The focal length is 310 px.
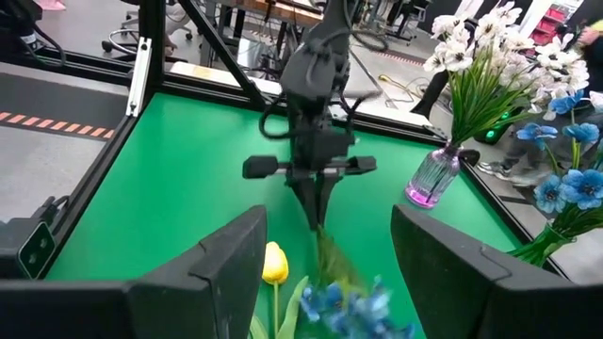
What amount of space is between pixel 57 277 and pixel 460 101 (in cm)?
56.2

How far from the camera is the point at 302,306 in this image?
343 mm

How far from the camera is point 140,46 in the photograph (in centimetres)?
59.5

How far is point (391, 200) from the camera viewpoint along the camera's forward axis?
0.567m

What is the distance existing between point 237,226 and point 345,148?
1.037 feet

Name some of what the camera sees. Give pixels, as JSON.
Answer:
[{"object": "purple glass vase", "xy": [432, 179]}]

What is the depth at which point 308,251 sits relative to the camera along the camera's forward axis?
0.425m

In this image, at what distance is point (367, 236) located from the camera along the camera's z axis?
47.6cm

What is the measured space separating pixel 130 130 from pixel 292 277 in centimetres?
39.0

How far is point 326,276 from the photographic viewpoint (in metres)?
0.385

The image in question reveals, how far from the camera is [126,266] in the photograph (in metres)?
0.336

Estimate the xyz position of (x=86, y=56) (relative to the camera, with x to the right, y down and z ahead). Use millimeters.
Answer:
(-487, -248, 681)

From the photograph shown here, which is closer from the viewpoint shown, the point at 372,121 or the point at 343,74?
the point at 343,74

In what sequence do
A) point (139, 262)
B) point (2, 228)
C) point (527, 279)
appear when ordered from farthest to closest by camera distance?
point (139, 262)
point (2, 228)
point (527, 279)

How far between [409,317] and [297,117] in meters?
0.298

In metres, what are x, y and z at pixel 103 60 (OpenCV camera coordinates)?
(-0.450, -0.241, 0.684)

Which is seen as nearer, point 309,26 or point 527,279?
point 527,279

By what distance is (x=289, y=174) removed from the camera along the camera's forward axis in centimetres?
41.7
